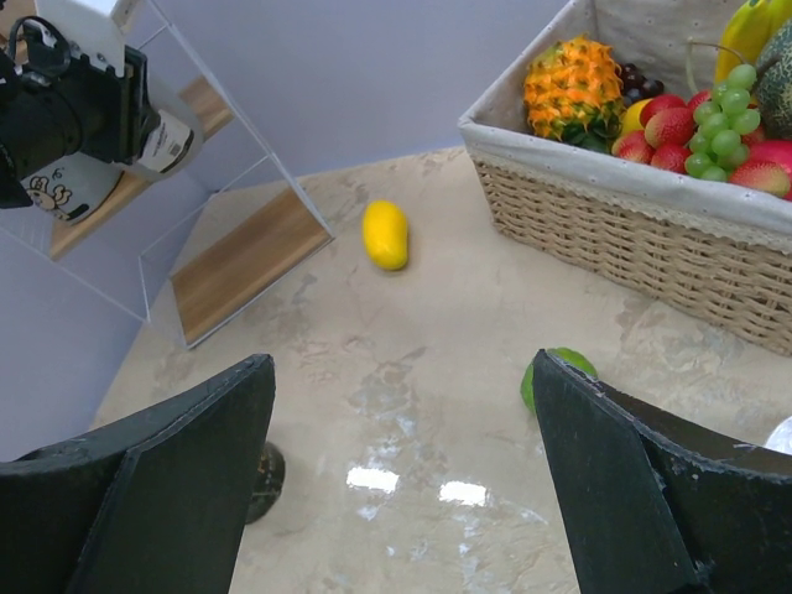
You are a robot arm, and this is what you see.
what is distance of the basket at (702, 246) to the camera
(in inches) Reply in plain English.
The depth of the basket at (702, 246) is 16.0 in.
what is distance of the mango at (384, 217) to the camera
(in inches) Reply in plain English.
The depth of the mango at (384, 217) is 26.7 in.
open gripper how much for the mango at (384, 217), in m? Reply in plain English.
To grasp the mango at (384, 217), the gripper must open about 0.062 m.
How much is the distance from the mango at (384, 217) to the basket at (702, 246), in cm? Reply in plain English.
The estimated distance from the basket at (702, 246) to the mango at (384, 217) is 39.8 cm.
